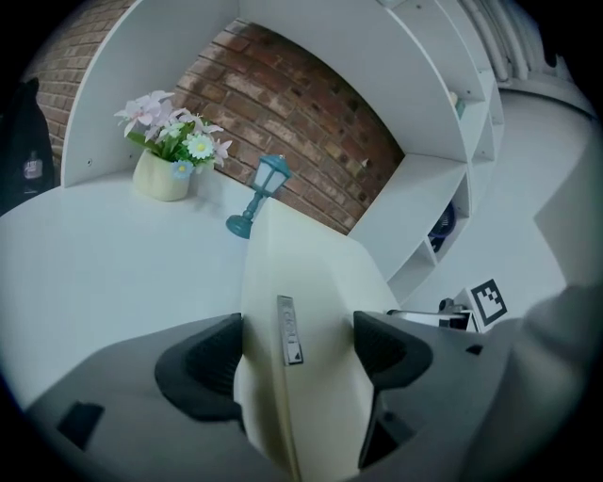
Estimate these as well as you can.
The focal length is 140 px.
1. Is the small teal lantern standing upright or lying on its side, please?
Standing upright
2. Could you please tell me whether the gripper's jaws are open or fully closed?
Open, with a gap between them
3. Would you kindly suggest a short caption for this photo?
Robot gripper at a white desk and shelves
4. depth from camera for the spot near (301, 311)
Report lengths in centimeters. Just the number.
7.6
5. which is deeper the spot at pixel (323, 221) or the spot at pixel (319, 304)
spot at pixel (323, 221)
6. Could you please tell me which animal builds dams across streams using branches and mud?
Beavers build dams across streams using branches and mud.
